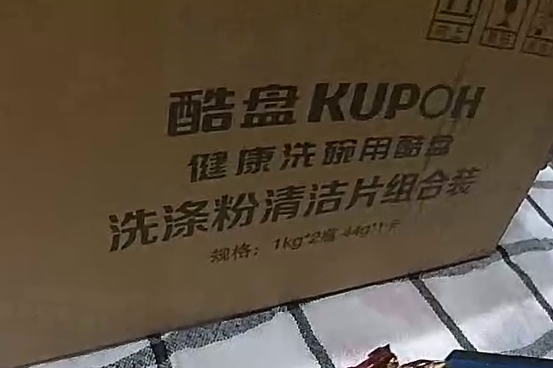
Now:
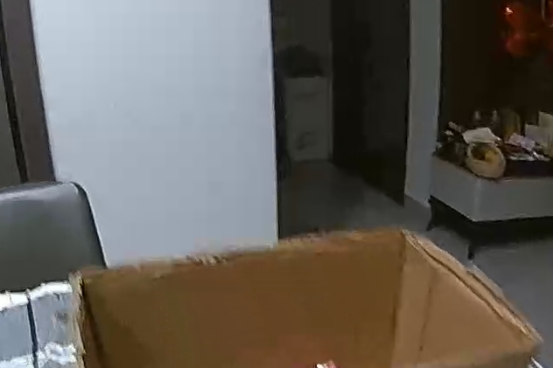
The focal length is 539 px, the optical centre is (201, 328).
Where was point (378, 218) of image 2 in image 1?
hidden
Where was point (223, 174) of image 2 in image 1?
out of view
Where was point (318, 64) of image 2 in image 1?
out of view
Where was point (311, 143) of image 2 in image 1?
out of view
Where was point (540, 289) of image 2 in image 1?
hidden
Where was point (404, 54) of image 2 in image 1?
out of view
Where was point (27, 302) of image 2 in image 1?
out of view
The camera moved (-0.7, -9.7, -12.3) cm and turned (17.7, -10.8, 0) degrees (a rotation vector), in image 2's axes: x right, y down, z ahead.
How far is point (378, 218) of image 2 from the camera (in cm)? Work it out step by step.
Match in image 1: hidden, so can't triangulate
Estimated depth: about 262.6 cm
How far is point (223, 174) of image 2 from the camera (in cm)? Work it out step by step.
Match in image 1: out of view, so can't triangulate
Estimated depth: about 142.4 cm
